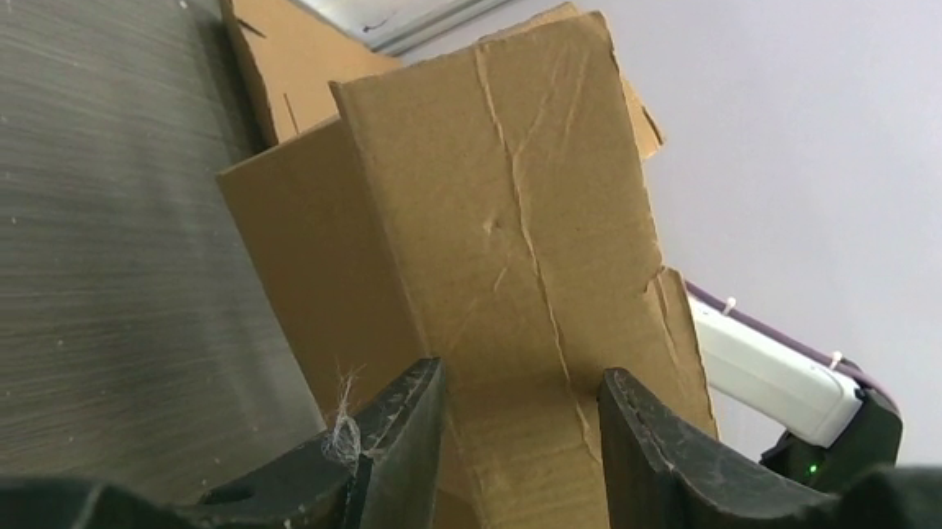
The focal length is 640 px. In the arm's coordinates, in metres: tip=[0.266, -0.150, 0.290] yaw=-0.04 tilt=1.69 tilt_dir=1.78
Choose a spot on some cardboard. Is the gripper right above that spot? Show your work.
Cardboard: at (464, 220)
Spot straight below the gripper: (515, 365)
Error right in the image ≈ -0.033 m
Error up in the image ≈ 0.012 m
Image right, in the arm's axes = (cos(yaw), sin(yaw)) = (cos(-0.04), sin(-0.04)) = (0.999, -0.040)
Image up, in the arm's axes = (-sin(yaw), cos(yaw)) = (0.040, 0.999)
Move = error right · image right + error up · image up = -0.033 · (0.999, -0.040) + 0.012 · (0.040, 0.999) = (-0.032, 0.013) m
New position = tip + move = (0.266, -0.150) + (-0.032, 0.013) = (0.234, -0.137) m
Distance to move = √((-0.032)² + 0.013²) = 0.035 m
Lined up (within 0.02 m)? 0.035 ≥ 0.02, so no
